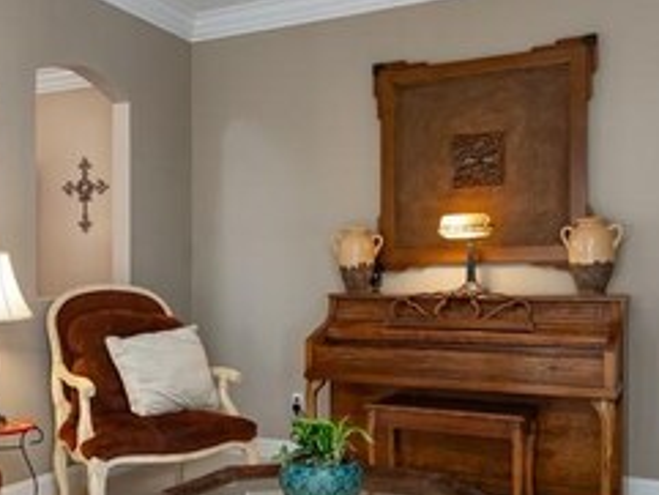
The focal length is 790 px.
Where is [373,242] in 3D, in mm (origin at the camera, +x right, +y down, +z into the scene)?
(218, -22, 4273)

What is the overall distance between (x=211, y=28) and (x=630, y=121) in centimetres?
248

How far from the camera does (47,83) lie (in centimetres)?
546

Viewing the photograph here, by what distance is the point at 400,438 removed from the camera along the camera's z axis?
407 cm

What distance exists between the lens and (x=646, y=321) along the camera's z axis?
12.9 feet

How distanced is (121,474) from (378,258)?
183 centimetres

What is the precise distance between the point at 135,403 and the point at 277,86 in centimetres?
222

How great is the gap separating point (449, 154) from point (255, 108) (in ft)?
4.14

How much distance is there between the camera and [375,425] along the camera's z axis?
143 inches

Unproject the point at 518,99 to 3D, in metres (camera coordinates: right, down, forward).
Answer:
(0.94, -0.75, 4.17)

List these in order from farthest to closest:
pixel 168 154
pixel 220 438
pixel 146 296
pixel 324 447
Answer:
pixel 168 154 → pixel 146 296 → pixel 220 438 → pixel 324 447

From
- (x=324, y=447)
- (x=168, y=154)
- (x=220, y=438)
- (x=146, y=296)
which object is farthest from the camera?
(x=168, y=154)

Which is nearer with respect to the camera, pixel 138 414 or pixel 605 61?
pixel 138 414

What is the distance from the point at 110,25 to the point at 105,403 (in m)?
2.10

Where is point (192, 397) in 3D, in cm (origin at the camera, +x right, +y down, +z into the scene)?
(-63, 69, 356)

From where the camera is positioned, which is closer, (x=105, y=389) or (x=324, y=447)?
(x=324, y=447)

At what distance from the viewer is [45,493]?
367 centimetres

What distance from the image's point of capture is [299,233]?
467 centimetres

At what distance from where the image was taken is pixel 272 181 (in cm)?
477

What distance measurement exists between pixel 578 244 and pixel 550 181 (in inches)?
15.6

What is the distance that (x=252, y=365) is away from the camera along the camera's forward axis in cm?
474

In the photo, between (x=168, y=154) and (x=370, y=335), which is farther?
(x=168, y=154)

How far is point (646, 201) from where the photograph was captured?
3955 millimetres
